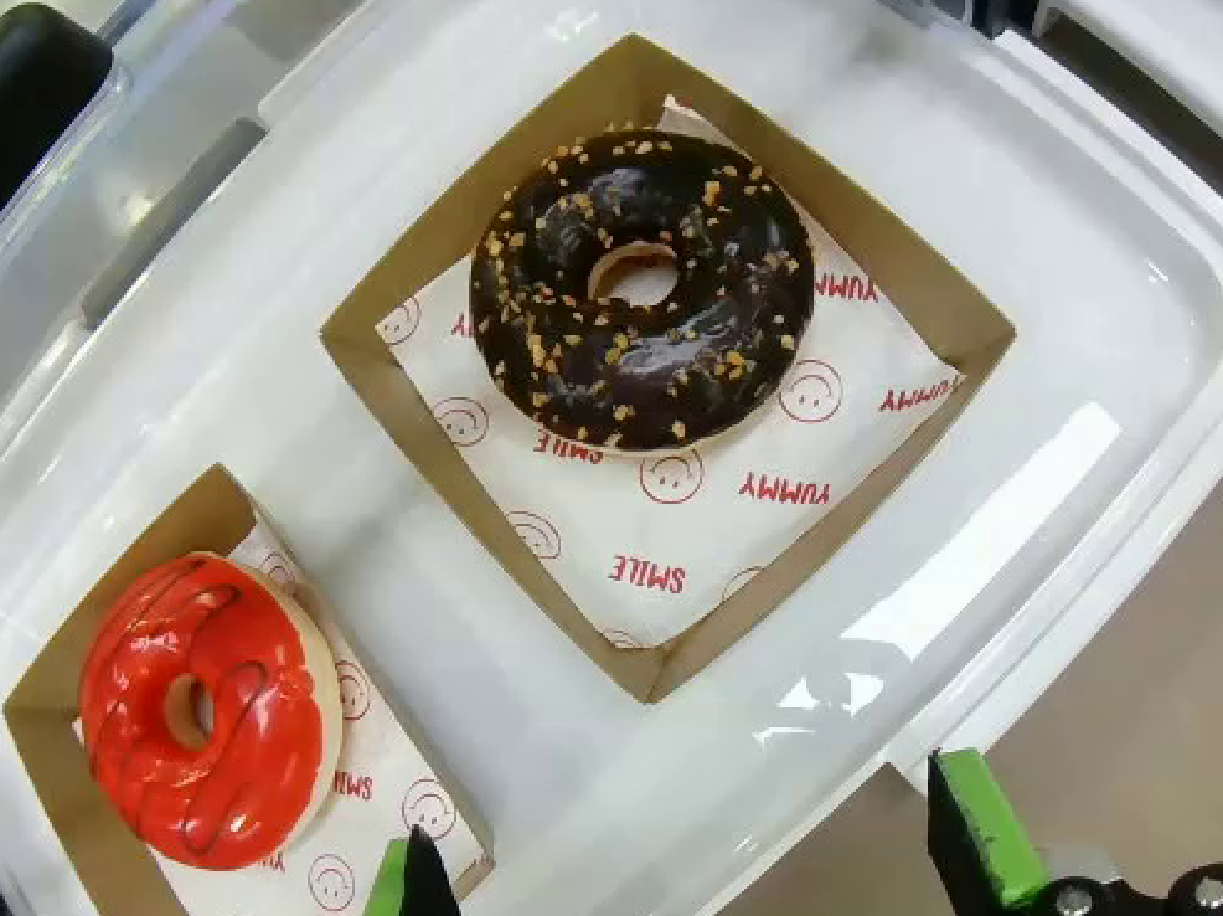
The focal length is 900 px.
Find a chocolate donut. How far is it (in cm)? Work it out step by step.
Position in the image: (601, 368)
Edges: (472, 289), (812, 289)
Apparent size = 812 − 472 = 340 px
Actual size ≈ 9.2 cm
Distance = focal length × actual size ÷ apparent size = 900 × 9.2 ÷ 340 = 24.4 cm
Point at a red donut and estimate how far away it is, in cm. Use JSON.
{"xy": [222, 800], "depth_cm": 22.6}
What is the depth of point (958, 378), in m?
0.244
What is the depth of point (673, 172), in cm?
23.6
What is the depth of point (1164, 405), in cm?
22.3
